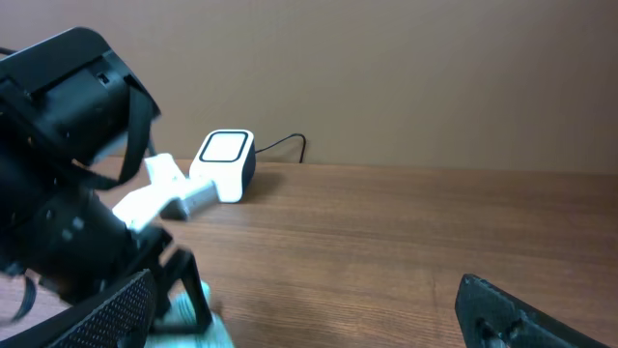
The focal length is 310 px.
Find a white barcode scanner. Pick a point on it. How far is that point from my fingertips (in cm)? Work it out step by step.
Where the fingertips would meet: at (305, 288), depth ~ 9.5 cm
White barcode scanner: at (224, 160), depth ~ 50.5 cm
Forward = object depth - fingertip depth = 50.5 - 9.5 = 41.0 cm
Right of the fingertips ~ -13.1 cm
Down from the fingertips ~ -5.4 cm
Total distance = sqrt(forward**2 + right**2 + down**2) = sqrt(41.0**2 + (-13.1)**2 + (-5.4)**2) = 43.4 cm
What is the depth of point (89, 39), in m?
0.178
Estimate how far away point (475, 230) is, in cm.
41.9
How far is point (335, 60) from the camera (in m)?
0.551
